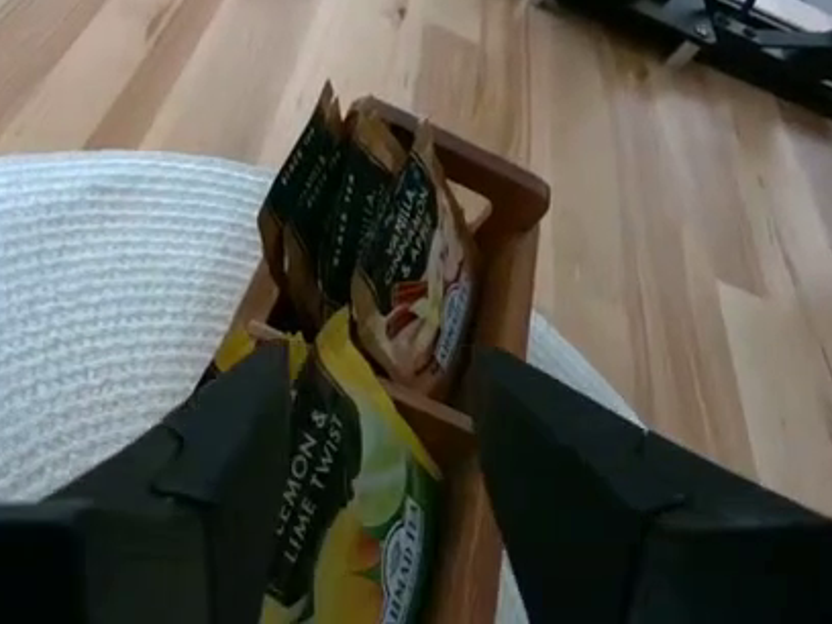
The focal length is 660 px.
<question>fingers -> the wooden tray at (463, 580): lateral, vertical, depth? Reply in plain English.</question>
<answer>The fingertips need to go 19 millimeters to the right, 63 millimeters down and 19 millimeters forward.</answer>
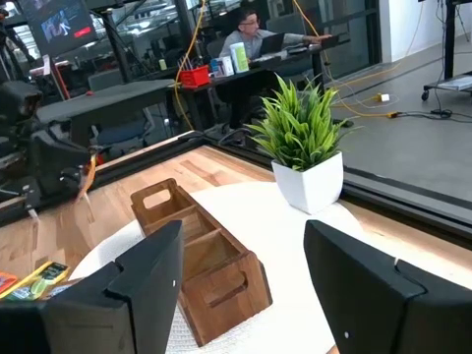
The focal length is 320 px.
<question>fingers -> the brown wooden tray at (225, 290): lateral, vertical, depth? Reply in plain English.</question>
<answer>The fingertips need to go 5 millimeters to the left, 123 millimeters down and 117 millimeters forward.</answer>
